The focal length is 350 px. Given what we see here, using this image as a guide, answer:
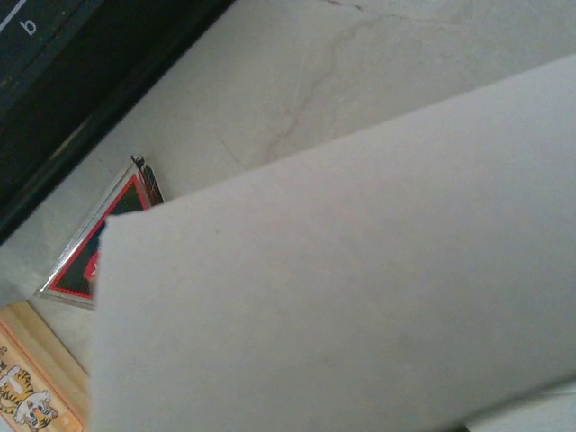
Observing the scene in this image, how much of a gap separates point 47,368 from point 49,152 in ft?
0.27

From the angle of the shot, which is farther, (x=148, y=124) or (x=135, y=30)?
(x=148, y=124)

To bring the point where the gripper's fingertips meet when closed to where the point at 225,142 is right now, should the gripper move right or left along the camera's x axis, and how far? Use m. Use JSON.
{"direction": "left", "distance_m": 0.022}

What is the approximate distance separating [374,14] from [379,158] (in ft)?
0.16

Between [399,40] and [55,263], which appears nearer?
[399,40]

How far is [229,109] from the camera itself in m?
0.13

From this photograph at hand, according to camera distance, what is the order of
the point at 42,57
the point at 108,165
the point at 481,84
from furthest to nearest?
the point at 108,165 → the point at 481,84 → the point at 42,57

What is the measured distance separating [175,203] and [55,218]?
0.181 feet

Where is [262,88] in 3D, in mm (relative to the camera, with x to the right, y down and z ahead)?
(-7, -46, 126)

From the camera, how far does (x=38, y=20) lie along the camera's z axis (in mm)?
92

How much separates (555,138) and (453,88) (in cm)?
3.7

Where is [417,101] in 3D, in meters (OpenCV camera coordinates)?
(0.045, -0.039, 0.118)

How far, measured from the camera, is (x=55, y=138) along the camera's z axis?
0.402 ft

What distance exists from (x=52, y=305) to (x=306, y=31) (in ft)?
0.48

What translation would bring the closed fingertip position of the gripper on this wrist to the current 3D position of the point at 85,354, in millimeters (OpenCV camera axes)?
(-83, 22, 53)

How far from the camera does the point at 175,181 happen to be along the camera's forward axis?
13.4cm

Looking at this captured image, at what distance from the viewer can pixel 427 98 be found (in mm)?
118

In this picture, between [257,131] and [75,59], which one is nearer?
[75,59]

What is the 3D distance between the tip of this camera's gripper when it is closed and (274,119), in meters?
0.08

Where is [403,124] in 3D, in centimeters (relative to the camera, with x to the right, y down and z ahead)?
(4.3, -3.3, 12.4)

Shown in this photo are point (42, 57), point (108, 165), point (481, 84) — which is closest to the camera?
point (42, 57)

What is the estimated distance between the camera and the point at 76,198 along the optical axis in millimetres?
140

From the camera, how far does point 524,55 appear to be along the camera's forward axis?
11.3 cm

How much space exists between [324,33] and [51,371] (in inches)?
6.37

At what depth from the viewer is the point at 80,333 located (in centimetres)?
14.5

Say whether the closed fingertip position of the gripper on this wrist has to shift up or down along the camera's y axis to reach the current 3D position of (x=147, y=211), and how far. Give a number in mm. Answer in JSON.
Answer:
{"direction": "up", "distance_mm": 37}

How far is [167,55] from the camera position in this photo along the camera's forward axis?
12.5 centimetres
